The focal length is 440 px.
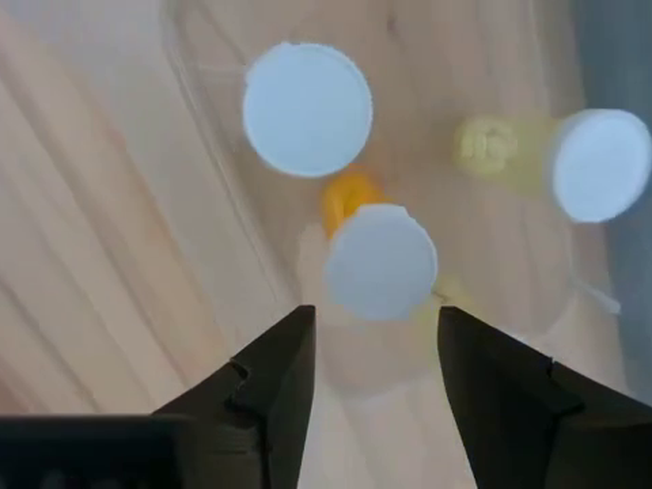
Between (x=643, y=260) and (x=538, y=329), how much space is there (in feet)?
0.18

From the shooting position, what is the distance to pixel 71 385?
0.18 meters

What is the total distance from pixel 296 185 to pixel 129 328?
8.6 cm

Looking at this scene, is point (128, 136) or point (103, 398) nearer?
point (128, 136)

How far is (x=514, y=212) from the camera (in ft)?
0.57

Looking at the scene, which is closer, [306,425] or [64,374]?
[306,425]

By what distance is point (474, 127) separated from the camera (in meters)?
0.16

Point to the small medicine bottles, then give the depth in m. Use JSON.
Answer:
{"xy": [382, 261], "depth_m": 0.102}

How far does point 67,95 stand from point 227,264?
7.7 centimetres

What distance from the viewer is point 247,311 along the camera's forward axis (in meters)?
0.18

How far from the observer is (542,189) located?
0.10 metres

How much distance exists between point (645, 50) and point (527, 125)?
0.168 ft

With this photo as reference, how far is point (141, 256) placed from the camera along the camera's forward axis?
166 millimetres

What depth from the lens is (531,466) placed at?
6.5 cm

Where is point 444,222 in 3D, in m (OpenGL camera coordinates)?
(0.047, 0.009, -0.173)

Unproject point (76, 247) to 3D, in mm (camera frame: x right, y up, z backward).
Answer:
(-90, -1, -162)

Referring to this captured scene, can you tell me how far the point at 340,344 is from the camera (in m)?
0.18

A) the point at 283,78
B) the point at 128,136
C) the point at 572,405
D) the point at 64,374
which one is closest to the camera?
the point at 572,405
